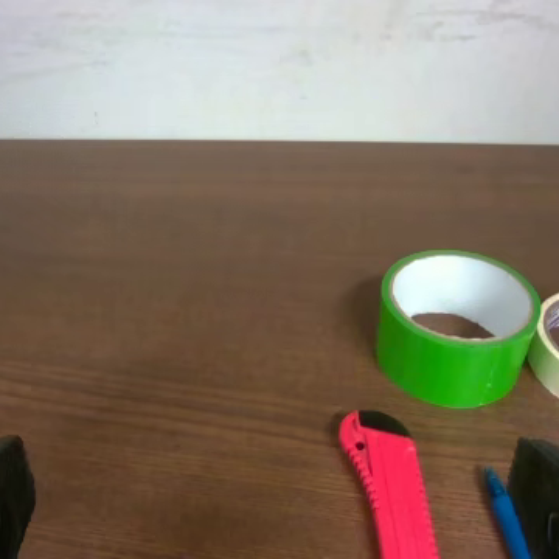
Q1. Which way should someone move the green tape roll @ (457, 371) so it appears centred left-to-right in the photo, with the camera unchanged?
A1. Left

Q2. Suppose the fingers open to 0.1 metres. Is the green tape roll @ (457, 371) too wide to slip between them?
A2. No

